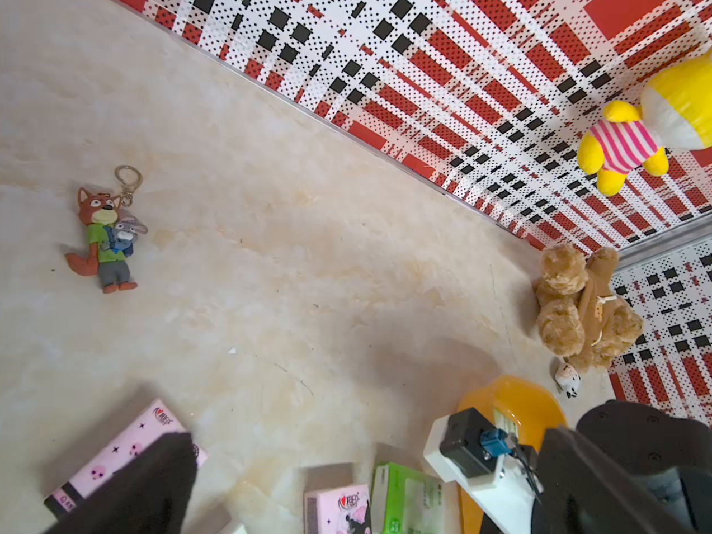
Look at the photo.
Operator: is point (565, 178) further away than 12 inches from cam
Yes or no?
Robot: yes
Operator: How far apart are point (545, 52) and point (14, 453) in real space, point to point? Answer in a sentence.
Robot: I get 25.0 inches.
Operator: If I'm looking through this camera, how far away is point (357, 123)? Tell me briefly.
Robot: Roughly 23.2 inches.
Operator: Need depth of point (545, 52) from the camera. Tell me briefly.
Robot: Roughly 18.8 inches from the viewpoint.
